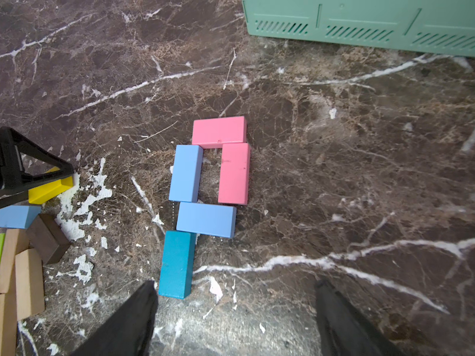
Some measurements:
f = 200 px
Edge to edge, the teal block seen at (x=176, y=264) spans 0.033 m.
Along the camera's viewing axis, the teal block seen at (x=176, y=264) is 0.205 m out.
